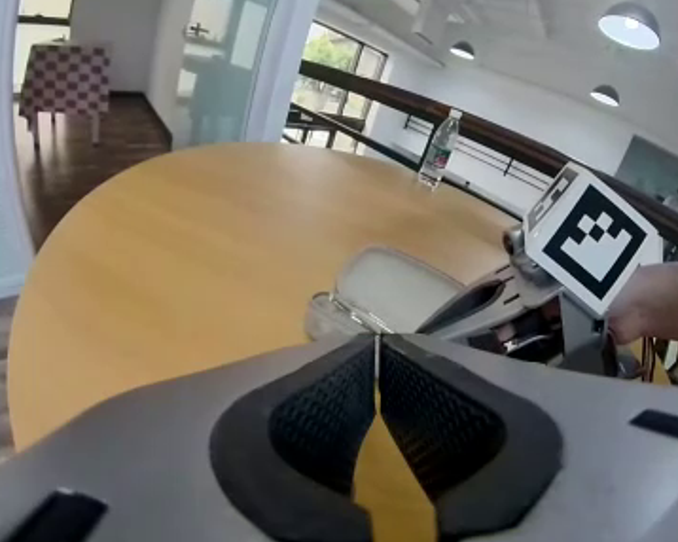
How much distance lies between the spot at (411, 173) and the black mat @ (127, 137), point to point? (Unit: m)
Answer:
Not visible.
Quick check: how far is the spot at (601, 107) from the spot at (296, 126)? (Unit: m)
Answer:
5.82
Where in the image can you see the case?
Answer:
(400, 277)
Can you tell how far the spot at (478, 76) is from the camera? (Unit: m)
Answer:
4.64
